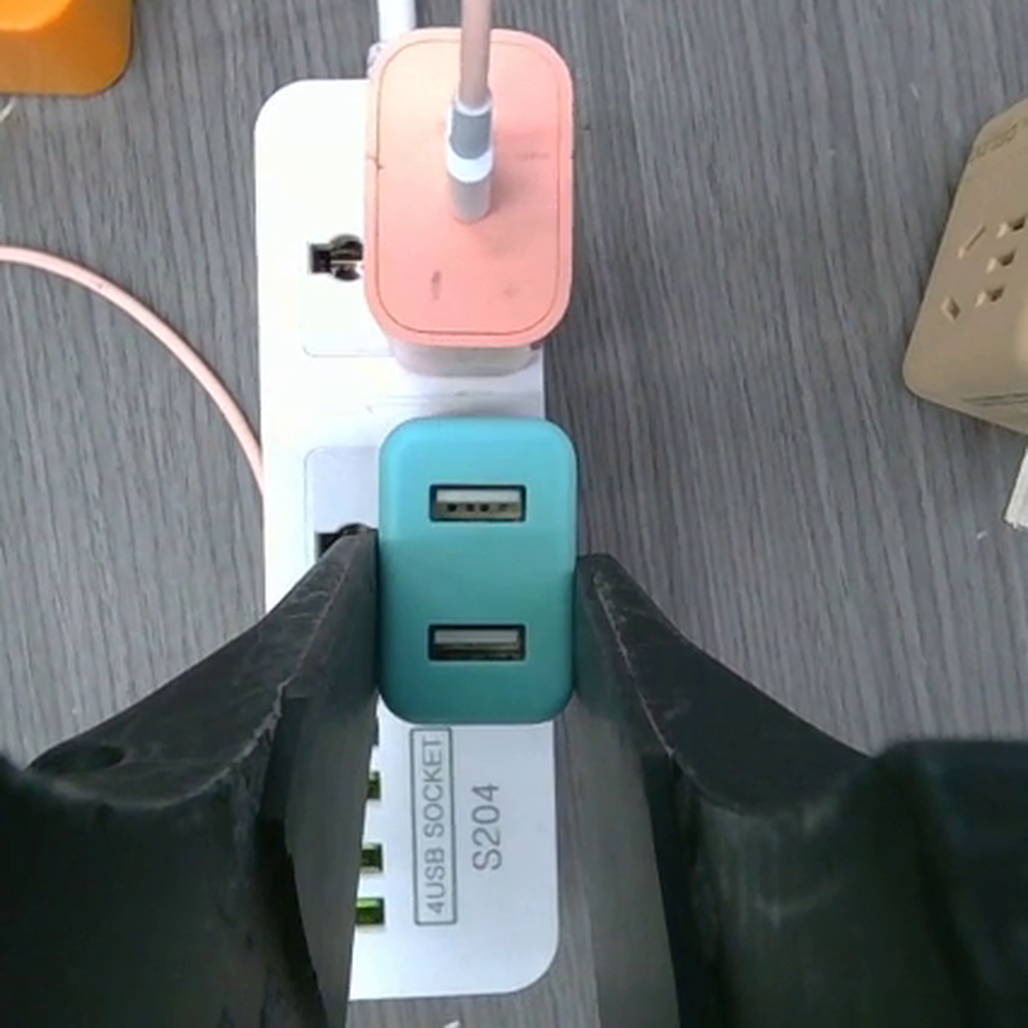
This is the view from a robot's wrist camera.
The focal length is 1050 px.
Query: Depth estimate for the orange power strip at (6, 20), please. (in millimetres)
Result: The depth is 176 mm.
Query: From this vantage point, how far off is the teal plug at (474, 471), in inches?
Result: I'd say 5.3 in.
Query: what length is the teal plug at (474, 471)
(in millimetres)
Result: Approximately 39 mm.
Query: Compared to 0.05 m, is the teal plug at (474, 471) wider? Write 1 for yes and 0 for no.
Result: 0
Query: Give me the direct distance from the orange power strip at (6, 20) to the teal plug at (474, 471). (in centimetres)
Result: I'd say 11.8 cm.
